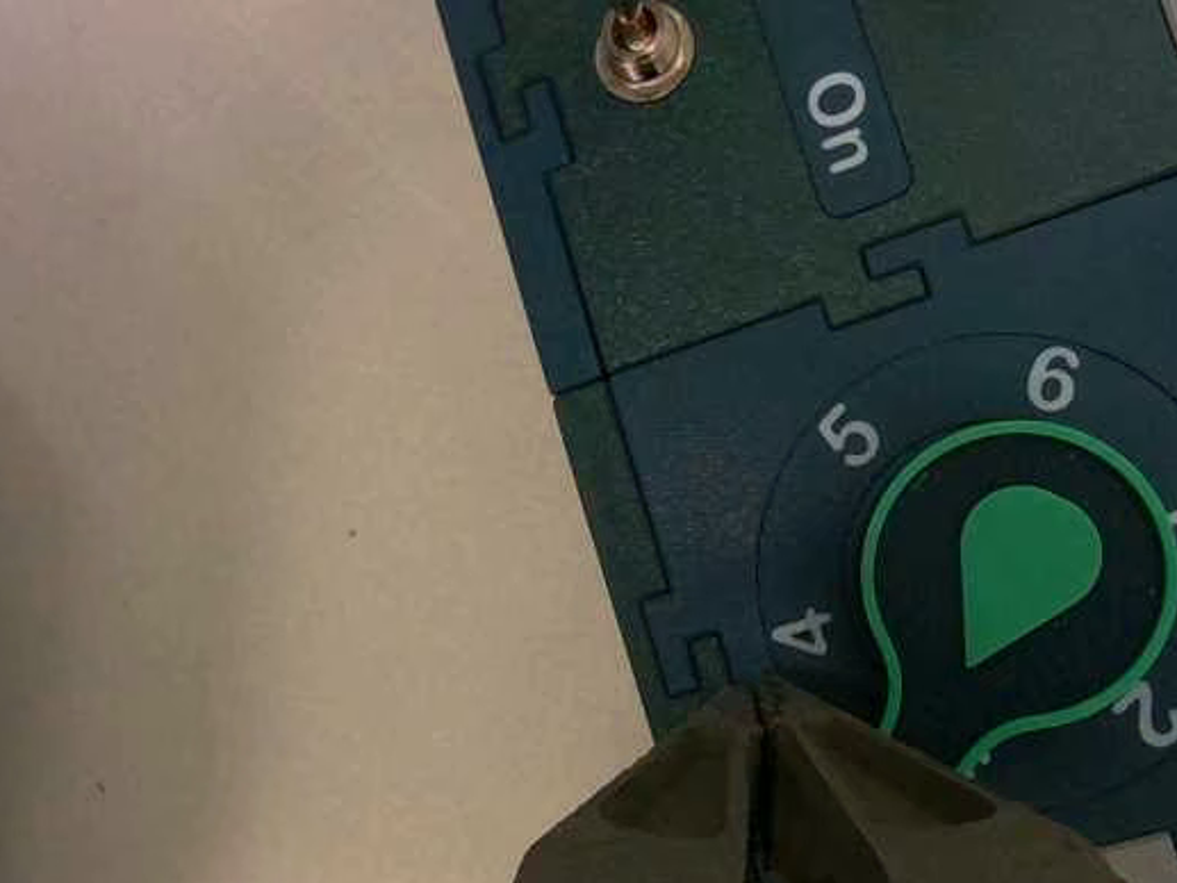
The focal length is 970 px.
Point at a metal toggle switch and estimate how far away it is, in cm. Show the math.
Location: (645, 46)
Opposite edges: (595, 52), (695, 52)
Span in pixels = 695 - 595 = 100 px
Actual span ≈ 1.7 cm
Distance from the camera = focal length × actual span / span in pixels = 970 × 1.7 / 100 = 16.5 cm
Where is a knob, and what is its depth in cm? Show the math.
Location: (1023, 581)
Opposite edges: (995, 422), (1045, 728)
Span in pixels = √((1045 - 995)² + (728 - 422)²) = 310 px
Actual span ≈ 4.2 cm
Distance from the camera = focal length × actual span / span in pixels = 970 × 4.2 / 310 = 13.1 cm
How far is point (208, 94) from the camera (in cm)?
27.6
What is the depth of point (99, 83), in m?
0.283
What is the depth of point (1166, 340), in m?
0.143
